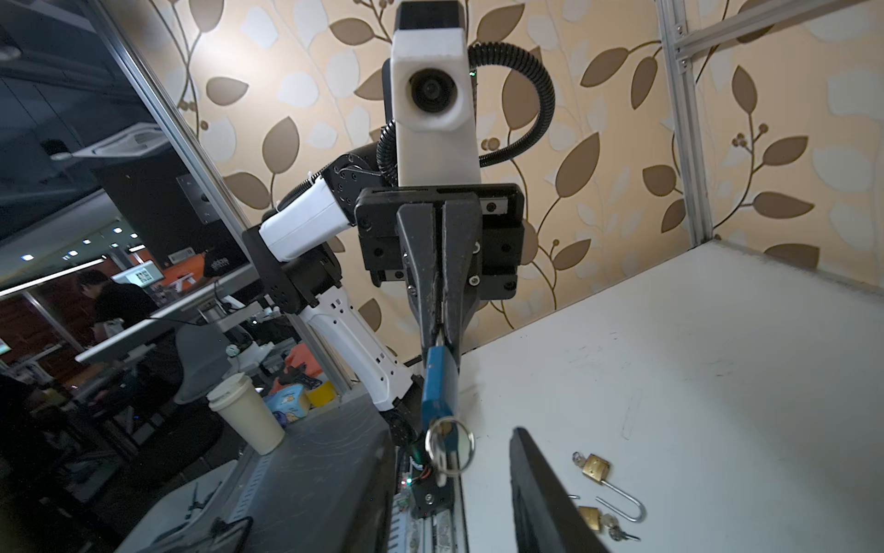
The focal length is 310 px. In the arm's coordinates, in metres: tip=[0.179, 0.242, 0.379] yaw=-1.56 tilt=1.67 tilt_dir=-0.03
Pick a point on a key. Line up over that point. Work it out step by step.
Key: pixel (443, 460)
Going straight down, the gripper lands: below the picture
Error right in the picture ≈ 0.003 m
Error up in the picture ≈ -0.013 m, after correcting for the viewing angle (in raw pixels, the point is above the landing spot)
Picture right, in the arm's axes = (cos(yaw), sin(yaw)) = (cos(-1.56), sin(-1.56)) = (0.011, -1.000)
Picture up, in the arm's axes = (-sin(yaw), cos(yaw)) = (1.000, 0.011)
Move = error right · picture right + error up · picture up = 0.003 · (0.011, -1.000) + (-0.013) · (1.000, 0.011) = (-0.013, -0.003) m
Target = tip + move = (0.179, 0.242) + (-0.013, -0.003) = (0.166, 0.239) m
Distance to move = √((-0.013)² + (-0.003)²) = 0.013 m
Lined up before moving (within 0.02 m)? 0.013 < 0.02, so yes
